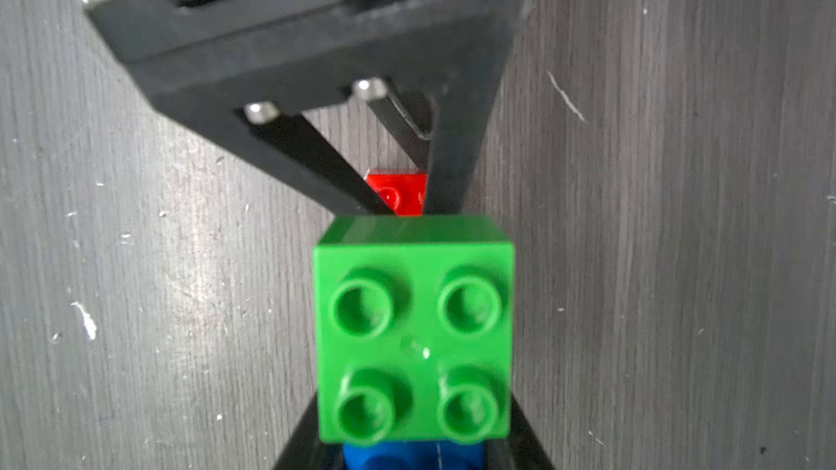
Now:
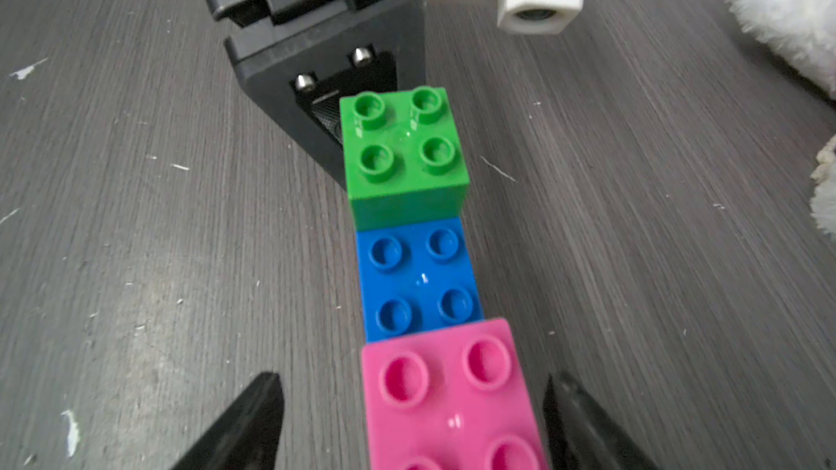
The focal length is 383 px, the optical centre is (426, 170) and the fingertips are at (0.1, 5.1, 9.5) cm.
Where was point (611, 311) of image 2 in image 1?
[633, 299]
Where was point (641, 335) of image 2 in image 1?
[652, 327]
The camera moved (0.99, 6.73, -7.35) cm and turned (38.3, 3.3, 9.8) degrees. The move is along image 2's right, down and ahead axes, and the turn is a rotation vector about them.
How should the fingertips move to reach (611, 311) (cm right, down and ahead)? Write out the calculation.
Same point in image 1: (633, 299)
Lens distortion: small
Without the rotation = (633, 299) rotated by (-38.3, -3.3, -9.8) degrees = (783, 655)
Shift in y = 655 - 311 = 344 px
Pixels from centre = 655 - 170 = 485 px
Depth = (focal length * move down - pixels from centre * move ahead) / shift = (383 * 6.73 - 485 * (-7.35)) / 344 = (2577.59 - (-3564.75)) / 344 = 6142.34 / 344 = 17.9 cm
Right of the camera ~ 8.6 cm
Down from the camera ~ 6.1 cm
Offset = (right, down, depth) - fingertips = (8.6, 6.1, 17.9) - (0.1, 5.1, 9.5) = (8.5, 1.0, 8.4) cm
Between the fingers? no
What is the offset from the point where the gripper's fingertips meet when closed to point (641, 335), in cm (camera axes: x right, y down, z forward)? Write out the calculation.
Same point in image 1: (652, 327)
Lens distortion: small
Without the rotation = (652, 327) rotated by (-38.3, -3.3, -9.8) degrees = (846, 719)
Shift in y = 719 - 335 = 384 px
Pixels from centre = 719 - 170 = 549 px
Depth = (focal length * move down - pixels from centre * move ahead) / shift = (383 * 6.73 - 549 * (-7.35)) / 384 = (2577.59 - (-4035.15)) / 384 = 6612.74 / 384 = 17.2 cm
Right of the camera ~ 9.7 cm
Down from the camera ~ 6.9 cm
Offset = (right, down, depth) - fingertips = (9.7, 6.9, 17.2) - (0.1, 5.1, 9.5) = (9.6, 1.8, 7.7) cm
Between the fingers? no
